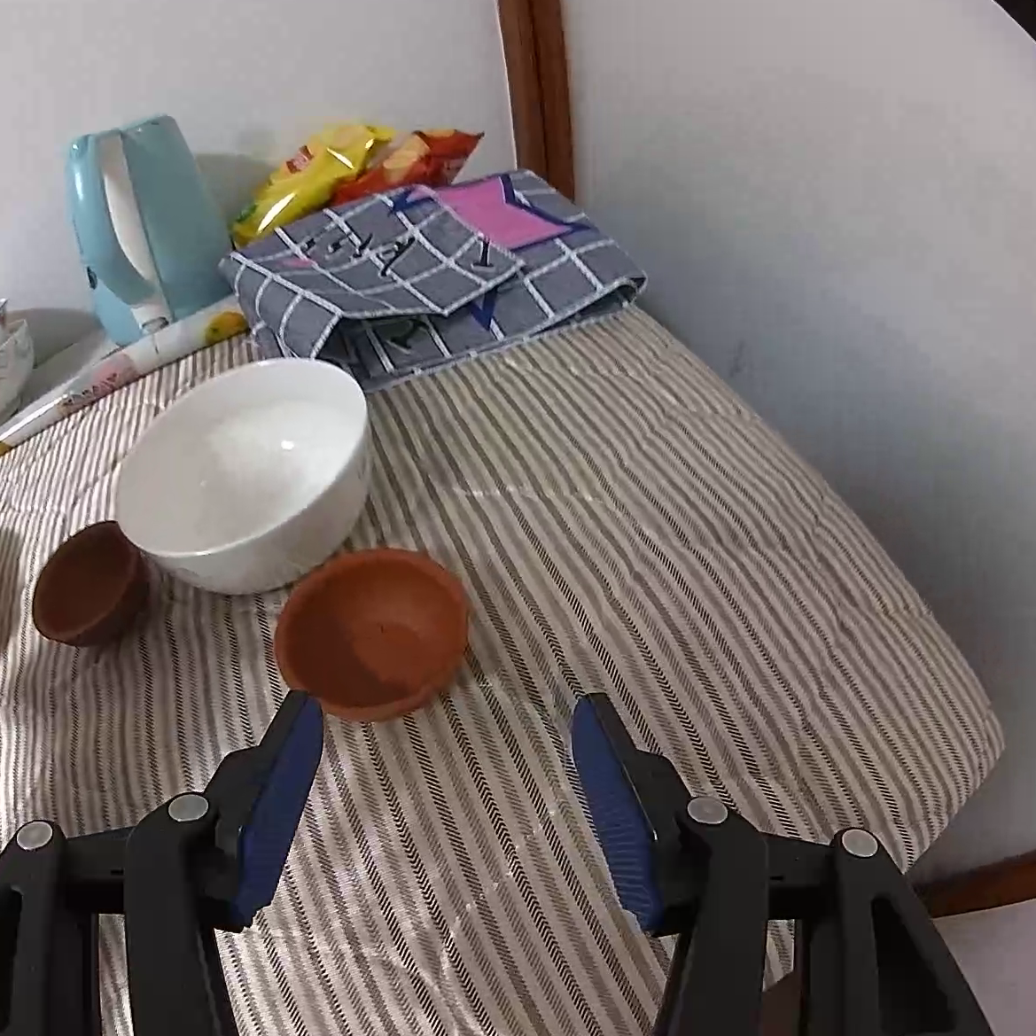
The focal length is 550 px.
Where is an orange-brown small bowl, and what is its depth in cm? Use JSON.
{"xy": [373, 630], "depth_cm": 21.6}
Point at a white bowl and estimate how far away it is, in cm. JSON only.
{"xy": [247, 471], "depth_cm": 26.1}
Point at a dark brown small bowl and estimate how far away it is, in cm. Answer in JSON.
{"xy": [89, 586], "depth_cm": 24.0}
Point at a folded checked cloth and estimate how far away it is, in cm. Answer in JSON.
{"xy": [429, 271], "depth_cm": 34.1}
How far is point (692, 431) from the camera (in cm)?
27.5
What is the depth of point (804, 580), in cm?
21.3
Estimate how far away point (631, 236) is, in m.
0.481
